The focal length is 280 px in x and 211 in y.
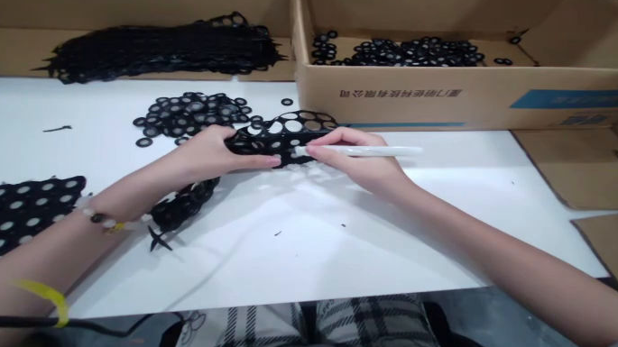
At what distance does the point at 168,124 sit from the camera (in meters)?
0.383

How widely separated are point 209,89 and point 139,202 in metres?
0.266

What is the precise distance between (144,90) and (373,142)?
366mm

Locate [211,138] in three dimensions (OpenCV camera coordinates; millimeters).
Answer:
(-97, -47, 286)

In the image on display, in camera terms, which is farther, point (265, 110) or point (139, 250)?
point (265, 110)

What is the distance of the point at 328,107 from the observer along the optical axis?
327mm

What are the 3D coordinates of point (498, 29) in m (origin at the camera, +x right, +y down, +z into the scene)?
(0.372, -0.371, 0.479)

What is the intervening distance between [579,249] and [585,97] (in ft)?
0.786

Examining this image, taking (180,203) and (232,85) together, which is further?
(232,85)

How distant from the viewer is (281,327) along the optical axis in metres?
0.461

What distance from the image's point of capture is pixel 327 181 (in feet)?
1.172

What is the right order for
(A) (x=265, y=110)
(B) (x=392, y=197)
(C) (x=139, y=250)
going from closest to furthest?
(B) (x=392, y=197)
(C) (x=139, y=250)
(A) (x=265, y=110)

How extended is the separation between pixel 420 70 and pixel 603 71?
206mm

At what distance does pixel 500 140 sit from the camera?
402mm

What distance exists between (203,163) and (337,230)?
17.0 cm

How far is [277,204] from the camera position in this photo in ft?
1.121

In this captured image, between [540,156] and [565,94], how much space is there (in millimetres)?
121

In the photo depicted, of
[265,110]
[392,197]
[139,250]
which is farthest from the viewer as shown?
[265,110]

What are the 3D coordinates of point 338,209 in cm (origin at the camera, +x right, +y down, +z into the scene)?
(3.5, 5.4, 33.9)

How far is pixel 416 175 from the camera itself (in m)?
0.371

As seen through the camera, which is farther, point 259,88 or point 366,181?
point 259,88

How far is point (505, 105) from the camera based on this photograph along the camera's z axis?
332 millimetres

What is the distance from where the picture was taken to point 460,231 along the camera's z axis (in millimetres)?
271
